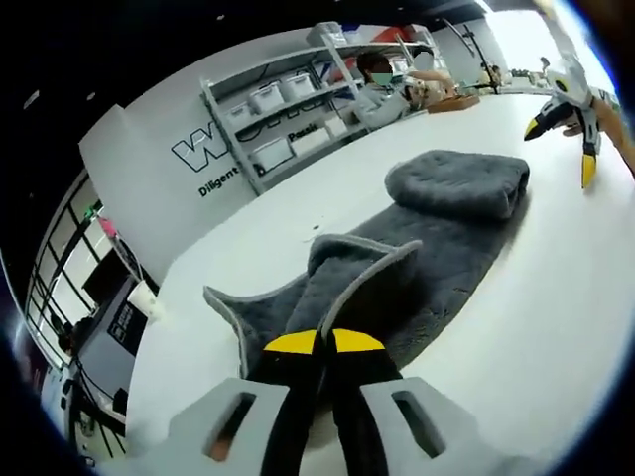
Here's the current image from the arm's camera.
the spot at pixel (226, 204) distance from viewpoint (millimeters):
2293
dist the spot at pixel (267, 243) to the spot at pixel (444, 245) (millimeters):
321
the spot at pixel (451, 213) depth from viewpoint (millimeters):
186
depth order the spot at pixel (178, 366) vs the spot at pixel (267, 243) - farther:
spot at pixel (267, 243)
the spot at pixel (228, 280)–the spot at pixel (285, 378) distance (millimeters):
326
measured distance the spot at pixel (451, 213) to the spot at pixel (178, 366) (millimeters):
397
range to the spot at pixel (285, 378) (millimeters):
66
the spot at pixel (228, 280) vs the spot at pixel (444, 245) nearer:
spot at pixel (444, 245)
